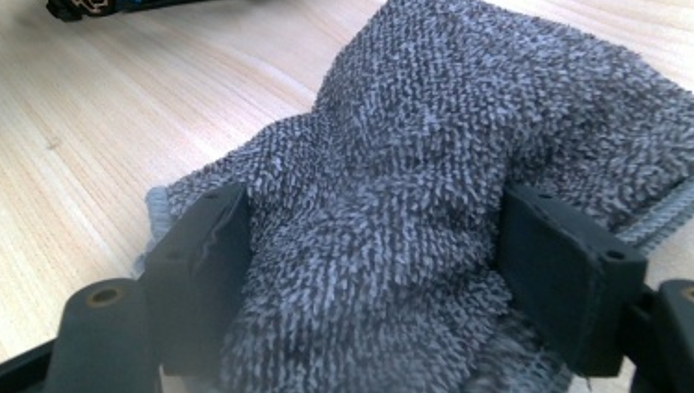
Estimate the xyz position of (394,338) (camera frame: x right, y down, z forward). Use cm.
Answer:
(0.9, 2.7, 7.7)

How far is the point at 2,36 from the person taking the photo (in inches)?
7.48

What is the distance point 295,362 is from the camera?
0.072m

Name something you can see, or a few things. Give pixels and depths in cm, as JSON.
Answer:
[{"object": "bunched grey towel", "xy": [462, 132], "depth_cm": 8.6}]

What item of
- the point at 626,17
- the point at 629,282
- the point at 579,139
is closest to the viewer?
the point at 629,282

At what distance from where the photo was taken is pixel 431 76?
0.092 metres

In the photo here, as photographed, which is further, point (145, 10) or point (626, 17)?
point (145, 10)

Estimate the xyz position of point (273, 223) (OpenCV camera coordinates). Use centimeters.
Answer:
(-1.7, 0.6, 9.5)

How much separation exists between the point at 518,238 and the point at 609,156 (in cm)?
3.0

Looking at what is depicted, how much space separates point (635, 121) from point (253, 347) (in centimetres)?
9.4

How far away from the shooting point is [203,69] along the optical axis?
0.547 feet

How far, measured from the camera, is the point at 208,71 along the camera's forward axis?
0.544 feet

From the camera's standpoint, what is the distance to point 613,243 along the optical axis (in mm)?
68

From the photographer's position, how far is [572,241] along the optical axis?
6.9cm

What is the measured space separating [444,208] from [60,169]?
0.456 ft

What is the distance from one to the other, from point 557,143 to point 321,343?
0.066m

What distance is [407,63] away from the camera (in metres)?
0.095

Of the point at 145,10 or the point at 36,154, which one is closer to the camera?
the point at 36,154
